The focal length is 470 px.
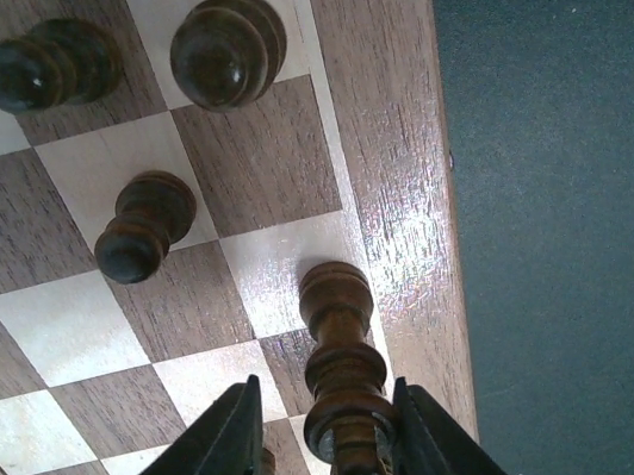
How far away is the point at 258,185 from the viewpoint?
0.341ft

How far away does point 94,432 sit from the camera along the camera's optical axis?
0.14 m

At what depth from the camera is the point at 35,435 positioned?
0.441 ft

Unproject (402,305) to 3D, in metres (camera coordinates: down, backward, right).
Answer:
(0.018, -0.121, 0.022)

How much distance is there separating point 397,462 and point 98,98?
8.8 centimetres

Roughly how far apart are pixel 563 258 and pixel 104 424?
14.7 centimetres

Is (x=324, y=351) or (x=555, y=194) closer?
(x=324, y=351)

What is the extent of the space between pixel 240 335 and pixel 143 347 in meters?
0.03

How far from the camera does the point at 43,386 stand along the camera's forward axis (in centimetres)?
12.6

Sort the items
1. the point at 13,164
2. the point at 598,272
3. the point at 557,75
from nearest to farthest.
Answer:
the point at 13,164 < the point at 557,75 < the point at 598,272

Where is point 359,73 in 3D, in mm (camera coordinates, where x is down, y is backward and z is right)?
(-33, -94, 9)

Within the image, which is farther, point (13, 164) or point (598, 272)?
point (598, 272)

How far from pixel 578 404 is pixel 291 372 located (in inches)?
4.79

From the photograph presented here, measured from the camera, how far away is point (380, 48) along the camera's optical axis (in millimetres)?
92

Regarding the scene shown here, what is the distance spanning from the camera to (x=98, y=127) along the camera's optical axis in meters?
0.10

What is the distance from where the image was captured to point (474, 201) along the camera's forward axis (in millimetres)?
135

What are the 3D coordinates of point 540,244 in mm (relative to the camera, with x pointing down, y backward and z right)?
(2, -143, 69)

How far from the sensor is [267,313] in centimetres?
12.0

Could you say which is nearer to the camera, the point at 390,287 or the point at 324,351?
the point at 324,351

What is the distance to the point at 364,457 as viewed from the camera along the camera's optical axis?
72mm

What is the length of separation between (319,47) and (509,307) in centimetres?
10.7

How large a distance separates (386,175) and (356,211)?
0.01m

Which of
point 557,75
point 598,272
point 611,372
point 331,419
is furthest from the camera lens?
point 611,372
